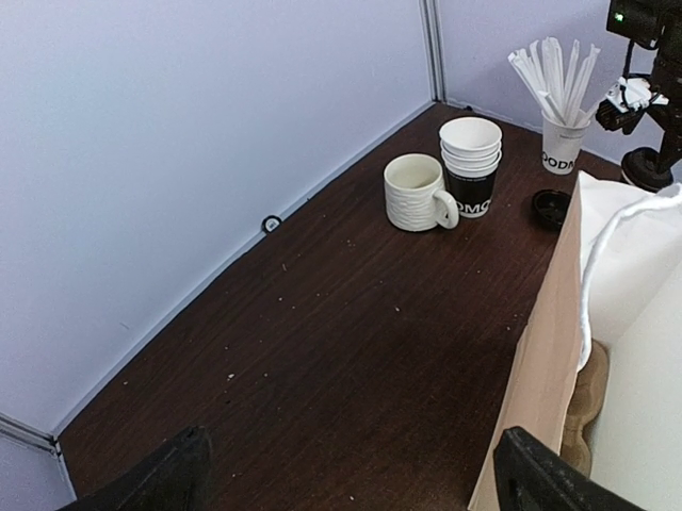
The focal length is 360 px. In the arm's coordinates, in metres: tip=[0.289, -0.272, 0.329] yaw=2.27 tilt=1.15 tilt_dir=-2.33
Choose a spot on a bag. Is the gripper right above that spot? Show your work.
Bag: pixel (631, 449)
Where the gripper would land: (419, 501)
Gap right in the picture ≈ 0.189 m
Gap up in the picture ≈ 0.002 m
Picture right, in the arm's axes = (cos(yaw), sin(yaw)) = (cos(2.27), sin(2.27)) = (-0.644, 0.765)
Picture up, in the arm's axes = (-sin(yaw), cos(yaw)) = (-0.765, -0.644)
Move = gap right · picture right + gap up · picture up = 0.189 · (-0.644, 0.765) + 0.002 · (-0.765, -0.644) = (-0.123, 0.143) m
Goal = tip + move = (0.289, -0.272) + (-0.123, 0.143) = (0.166, -0.129) m
Distance to move = √((-0.123)² + 0.143²) = 0.189 m
Lined up (within 0.02 m)? 0.189 ≥ 0.02, so no
